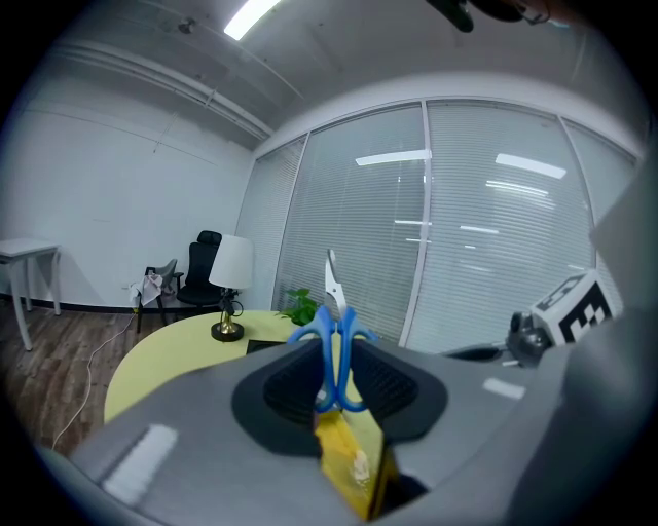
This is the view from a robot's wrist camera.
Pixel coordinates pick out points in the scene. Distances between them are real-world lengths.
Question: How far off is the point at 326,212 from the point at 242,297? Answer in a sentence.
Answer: As the crow flies, the point at 242,297 to the point at 326,212 is 139.4 cm.

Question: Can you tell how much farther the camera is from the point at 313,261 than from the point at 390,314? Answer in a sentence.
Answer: The depth gap between the point at 390,314 and the farther point at 313,261 is 32.9 cm.

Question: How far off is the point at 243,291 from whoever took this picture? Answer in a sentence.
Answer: The distance from the camera to the point at 243,291 is 164.7 cm.

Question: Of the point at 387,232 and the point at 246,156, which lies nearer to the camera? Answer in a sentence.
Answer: Comparing how far the point at 387,232 and the point at 246,156 are from the camera, the nearer is the point at 387,232.

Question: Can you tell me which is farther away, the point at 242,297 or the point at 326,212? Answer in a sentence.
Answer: Looking at the point at 242,297 and the point at 326,212, the one further back is the point at 242,297.

